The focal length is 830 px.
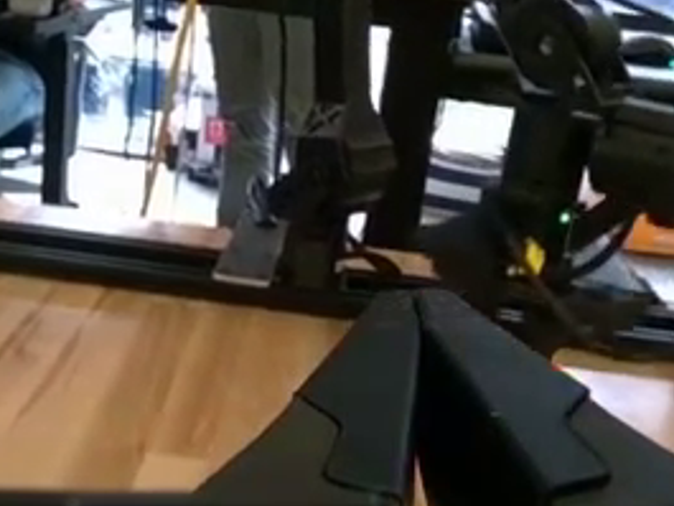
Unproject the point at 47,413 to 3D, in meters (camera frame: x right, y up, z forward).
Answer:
(-0.192, -0.105, 0.547)

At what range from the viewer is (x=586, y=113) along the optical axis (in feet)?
1.82

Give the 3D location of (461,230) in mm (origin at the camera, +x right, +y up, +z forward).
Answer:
(90, 17, 602)

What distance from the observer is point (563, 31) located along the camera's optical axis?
551mm

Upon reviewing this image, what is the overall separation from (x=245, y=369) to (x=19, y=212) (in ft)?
1.19

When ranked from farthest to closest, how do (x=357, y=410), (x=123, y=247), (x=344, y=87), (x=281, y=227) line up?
(x=281, y=227)
(x=123, y=247)
(x=344, y=87)
(x=357, y=410)

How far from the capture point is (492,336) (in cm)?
9.0

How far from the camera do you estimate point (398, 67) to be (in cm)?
108.3

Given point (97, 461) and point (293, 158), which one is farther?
point (293, 158)

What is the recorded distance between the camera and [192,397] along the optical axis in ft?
1.93

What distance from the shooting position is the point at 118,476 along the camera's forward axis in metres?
0.50

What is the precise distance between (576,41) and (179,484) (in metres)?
0.38

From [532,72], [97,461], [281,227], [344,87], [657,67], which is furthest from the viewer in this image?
[657,67]

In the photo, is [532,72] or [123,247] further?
[123,247]

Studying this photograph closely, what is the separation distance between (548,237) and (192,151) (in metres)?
3.14

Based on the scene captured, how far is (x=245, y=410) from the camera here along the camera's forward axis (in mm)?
585

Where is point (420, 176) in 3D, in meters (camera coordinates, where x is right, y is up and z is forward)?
(0.114, 0.106, 1.132)

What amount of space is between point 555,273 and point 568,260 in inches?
0.51

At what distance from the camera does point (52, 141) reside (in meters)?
2.39

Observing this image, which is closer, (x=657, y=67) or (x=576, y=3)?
(x=576, y=3)

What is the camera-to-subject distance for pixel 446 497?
3.44 inches

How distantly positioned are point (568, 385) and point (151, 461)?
0.47 metres
